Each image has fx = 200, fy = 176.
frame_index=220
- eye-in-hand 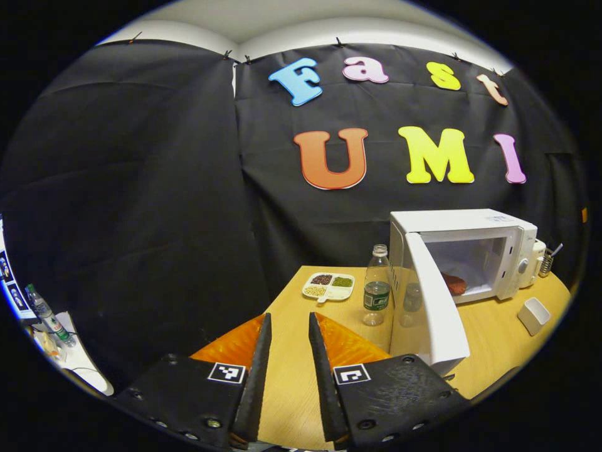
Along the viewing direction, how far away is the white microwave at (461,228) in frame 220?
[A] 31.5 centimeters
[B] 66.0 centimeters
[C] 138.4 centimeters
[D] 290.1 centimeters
[A]
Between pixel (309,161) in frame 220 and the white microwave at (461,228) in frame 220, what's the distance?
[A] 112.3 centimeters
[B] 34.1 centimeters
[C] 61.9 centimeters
[C]
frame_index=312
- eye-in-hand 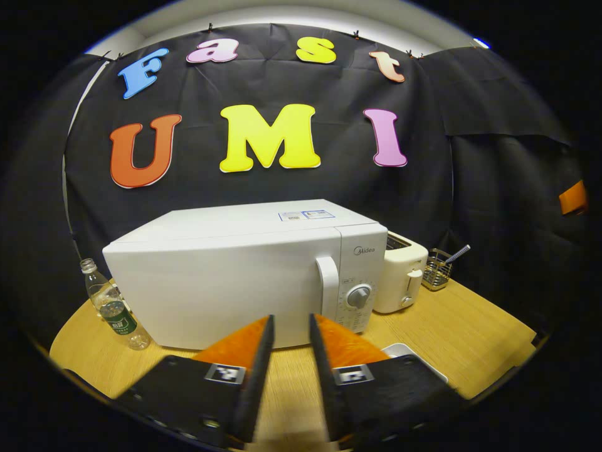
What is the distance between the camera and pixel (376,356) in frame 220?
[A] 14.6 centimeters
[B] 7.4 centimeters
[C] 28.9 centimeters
[B]
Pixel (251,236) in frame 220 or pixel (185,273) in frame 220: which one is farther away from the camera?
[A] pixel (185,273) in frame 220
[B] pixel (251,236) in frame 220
[B]
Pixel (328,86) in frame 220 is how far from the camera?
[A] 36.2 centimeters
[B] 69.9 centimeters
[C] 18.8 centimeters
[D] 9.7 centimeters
[B]
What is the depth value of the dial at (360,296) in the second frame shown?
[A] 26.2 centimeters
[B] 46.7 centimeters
[A]
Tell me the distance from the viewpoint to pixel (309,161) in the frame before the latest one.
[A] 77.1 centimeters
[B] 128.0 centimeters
[A]
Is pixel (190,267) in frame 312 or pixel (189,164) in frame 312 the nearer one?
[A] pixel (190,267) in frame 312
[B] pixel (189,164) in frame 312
[A]
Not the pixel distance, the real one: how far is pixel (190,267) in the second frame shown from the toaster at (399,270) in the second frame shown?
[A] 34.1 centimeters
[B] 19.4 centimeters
[A]
